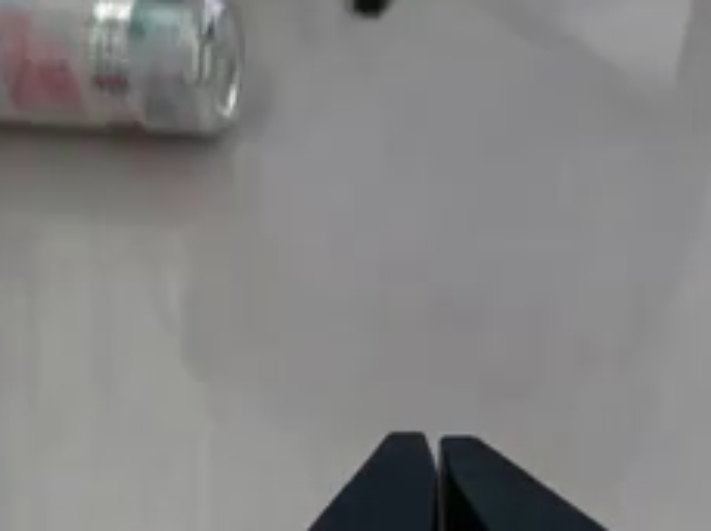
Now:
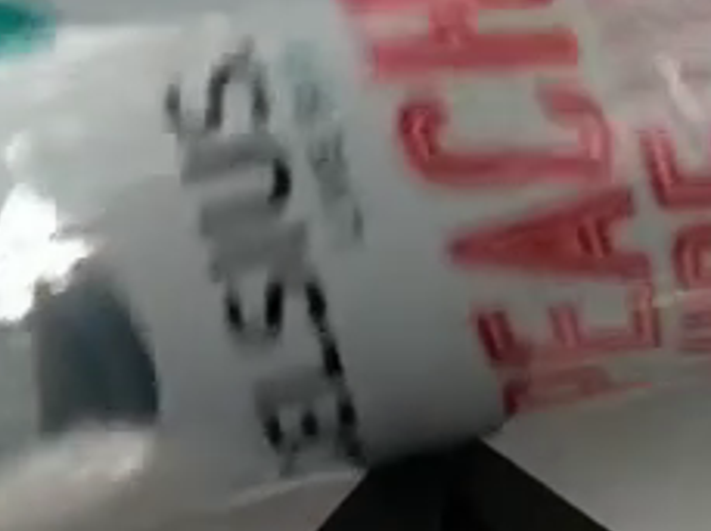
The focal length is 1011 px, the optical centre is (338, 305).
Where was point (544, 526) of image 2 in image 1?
on the gripper
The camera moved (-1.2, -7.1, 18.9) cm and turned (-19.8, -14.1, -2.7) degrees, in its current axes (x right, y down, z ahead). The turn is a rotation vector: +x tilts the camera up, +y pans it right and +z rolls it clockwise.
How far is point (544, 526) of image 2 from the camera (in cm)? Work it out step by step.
Same point in image 1: it moves with the camera, so can't triangulate
Estimated depth ≈ 8.1 cm
